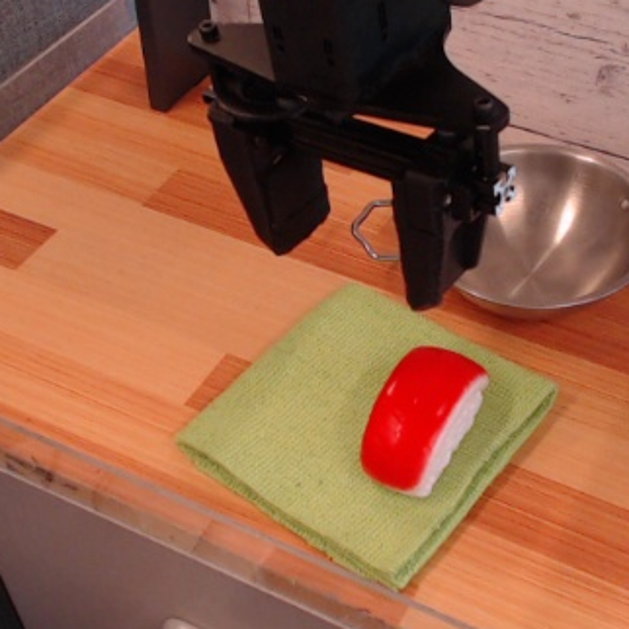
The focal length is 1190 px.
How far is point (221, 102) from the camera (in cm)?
33.6
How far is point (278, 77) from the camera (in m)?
0.312
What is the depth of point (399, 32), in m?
0.307
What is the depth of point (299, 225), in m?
0.369
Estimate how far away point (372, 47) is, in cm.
29.9
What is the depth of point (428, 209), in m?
0.306
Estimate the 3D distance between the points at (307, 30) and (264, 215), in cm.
7.5
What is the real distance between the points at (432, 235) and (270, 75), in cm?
6.1
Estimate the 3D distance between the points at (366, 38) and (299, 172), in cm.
7.2
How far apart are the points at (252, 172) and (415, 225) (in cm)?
5.7
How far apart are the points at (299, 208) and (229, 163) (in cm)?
3.0
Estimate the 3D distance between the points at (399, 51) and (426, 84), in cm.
1.3
